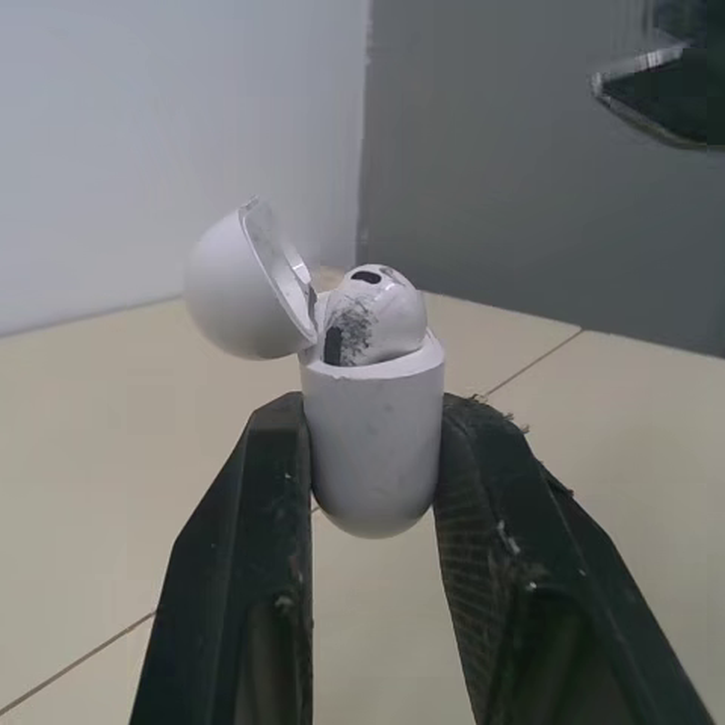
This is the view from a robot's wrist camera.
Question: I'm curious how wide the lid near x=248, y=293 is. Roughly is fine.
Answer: approx. 2 cm

